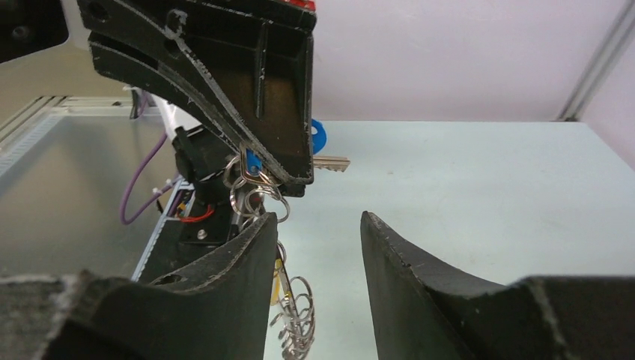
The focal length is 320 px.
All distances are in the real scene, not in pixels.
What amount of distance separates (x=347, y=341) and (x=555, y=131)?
64.3 centimetres

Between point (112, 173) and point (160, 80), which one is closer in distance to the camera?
point (160, 80)

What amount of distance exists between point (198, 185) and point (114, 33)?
36.3 centimetres

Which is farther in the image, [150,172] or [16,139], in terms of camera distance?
[16,139]

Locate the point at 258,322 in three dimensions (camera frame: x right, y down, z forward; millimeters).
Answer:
(-19, 44, 100)

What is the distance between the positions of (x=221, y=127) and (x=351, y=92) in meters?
0.645

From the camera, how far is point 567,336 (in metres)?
0.031

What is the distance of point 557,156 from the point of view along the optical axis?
0.632m

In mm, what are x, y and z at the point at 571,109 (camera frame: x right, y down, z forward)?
(591, -169, 749)

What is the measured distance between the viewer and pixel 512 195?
55.8 cm

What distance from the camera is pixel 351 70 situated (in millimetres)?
716

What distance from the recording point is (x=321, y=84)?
2.431 feet

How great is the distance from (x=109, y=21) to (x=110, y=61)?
0.93 inches

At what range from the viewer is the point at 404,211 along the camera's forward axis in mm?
535

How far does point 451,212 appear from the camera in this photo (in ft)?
1.742

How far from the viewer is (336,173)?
59.9 centimetres

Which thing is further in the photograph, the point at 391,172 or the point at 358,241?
the point at 391,172

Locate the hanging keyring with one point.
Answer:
(296, 318)

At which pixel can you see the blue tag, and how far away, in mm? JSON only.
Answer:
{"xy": [319, 136], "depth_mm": 163}
